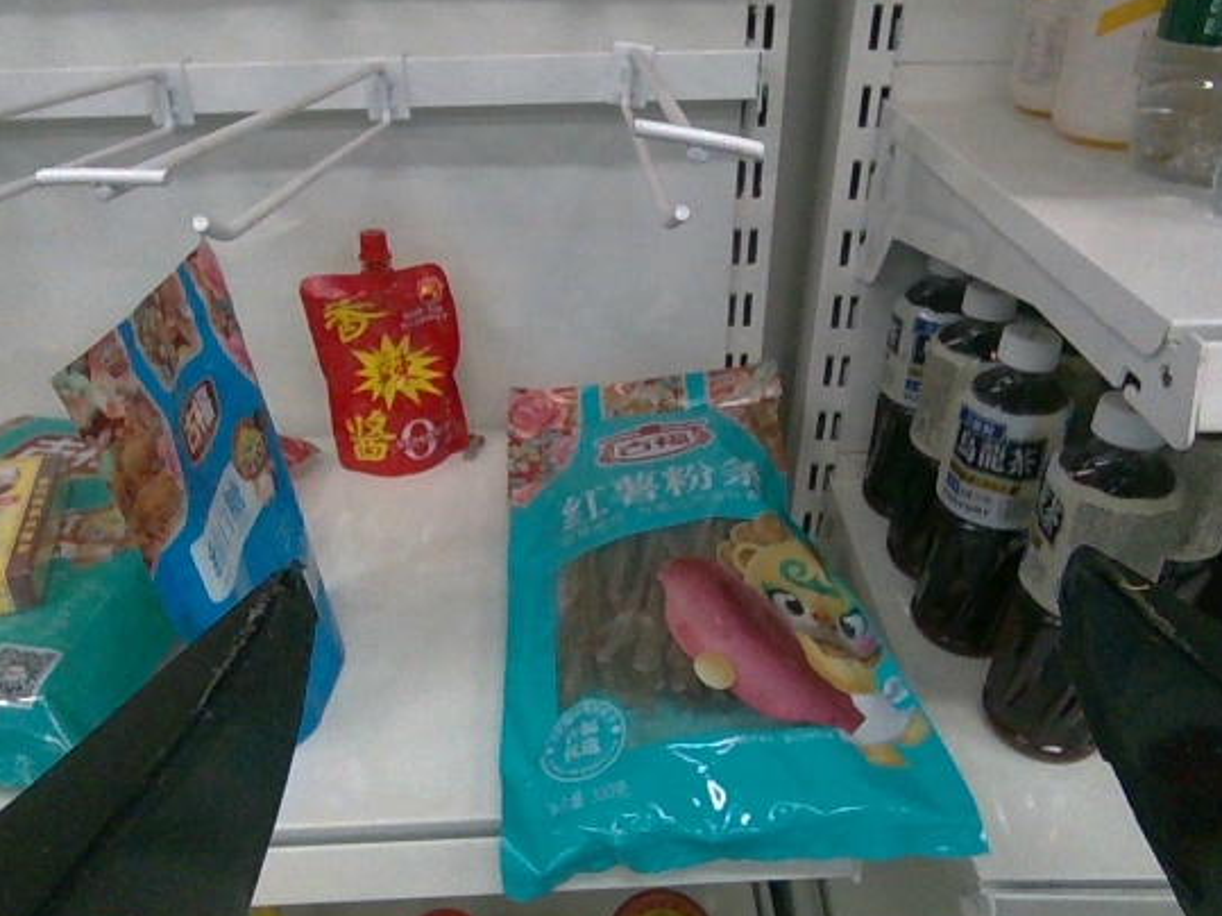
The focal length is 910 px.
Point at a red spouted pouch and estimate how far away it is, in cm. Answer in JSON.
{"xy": [384, 325], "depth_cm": 60.5}
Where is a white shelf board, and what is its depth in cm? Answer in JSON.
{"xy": [994, 209], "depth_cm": 42.0}
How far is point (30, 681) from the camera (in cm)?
41.1
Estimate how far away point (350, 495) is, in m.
0.633
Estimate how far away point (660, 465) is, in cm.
57.7
